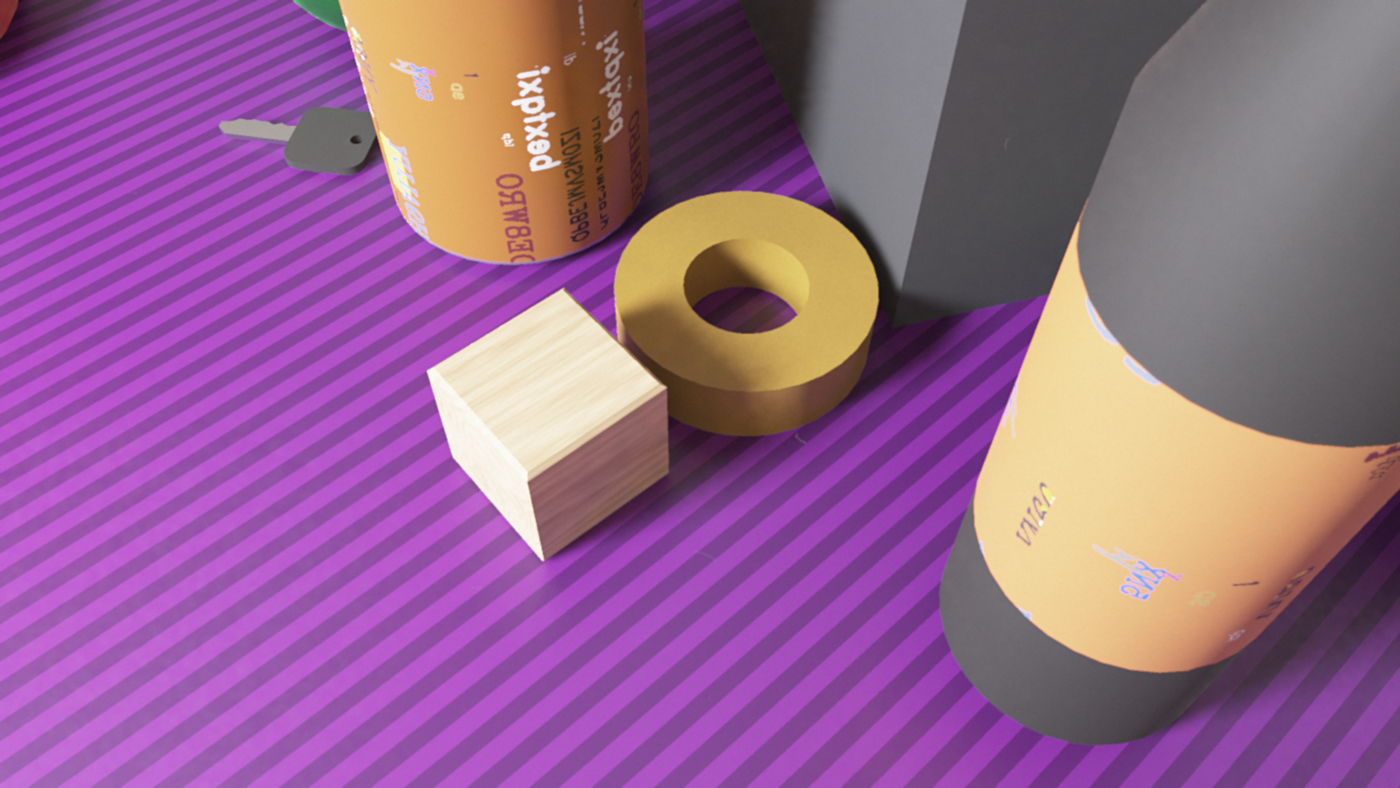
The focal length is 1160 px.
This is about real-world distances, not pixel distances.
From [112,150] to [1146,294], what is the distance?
31.1 centimetres

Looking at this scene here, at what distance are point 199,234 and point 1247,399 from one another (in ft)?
0.922

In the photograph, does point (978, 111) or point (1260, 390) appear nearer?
point (1260, 390)

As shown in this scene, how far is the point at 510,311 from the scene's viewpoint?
31.3cm

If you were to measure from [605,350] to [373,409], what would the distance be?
7.2 centimetres

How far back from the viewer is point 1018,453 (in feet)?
0.660

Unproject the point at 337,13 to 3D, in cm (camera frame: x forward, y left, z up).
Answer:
(34.5, 10.8, 11.3)

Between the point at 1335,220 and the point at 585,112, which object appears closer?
the point at 1335,220

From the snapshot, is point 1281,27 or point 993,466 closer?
point 1281,27

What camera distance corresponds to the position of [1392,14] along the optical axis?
0.119 meters

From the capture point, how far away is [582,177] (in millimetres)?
300

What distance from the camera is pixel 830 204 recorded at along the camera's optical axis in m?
0.338

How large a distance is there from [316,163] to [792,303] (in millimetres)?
147

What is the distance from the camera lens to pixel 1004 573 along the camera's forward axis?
0.719 ft

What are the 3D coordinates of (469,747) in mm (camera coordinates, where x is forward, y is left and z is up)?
(244, 48, -74)

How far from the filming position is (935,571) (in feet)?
0.882

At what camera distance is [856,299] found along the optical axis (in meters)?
0.292

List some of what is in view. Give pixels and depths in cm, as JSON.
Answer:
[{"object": "cube", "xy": [554, 421], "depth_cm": 24.7}]
